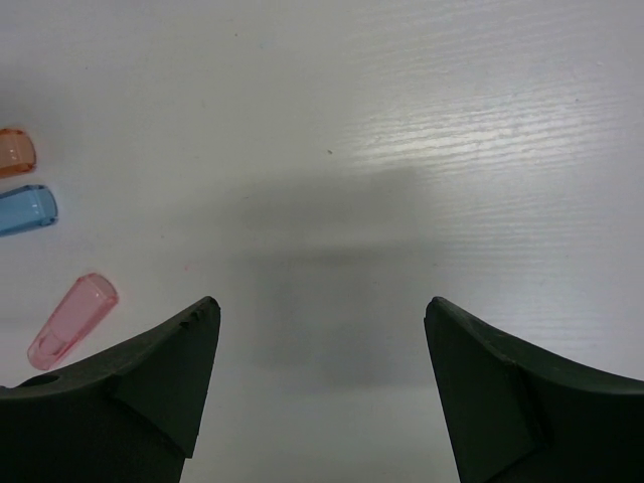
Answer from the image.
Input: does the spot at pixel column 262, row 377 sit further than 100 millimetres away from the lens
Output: Yep.
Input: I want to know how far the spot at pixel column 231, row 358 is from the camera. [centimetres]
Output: 25.1
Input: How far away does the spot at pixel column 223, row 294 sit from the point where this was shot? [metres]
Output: 0.244
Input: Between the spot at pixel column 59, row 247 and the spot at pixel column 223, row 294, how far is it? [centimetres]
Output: 11.8
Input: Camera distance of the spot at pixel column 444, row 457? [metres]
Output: 0.236
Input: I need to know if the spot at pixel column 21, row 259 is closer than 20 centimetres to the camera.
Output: Nope.
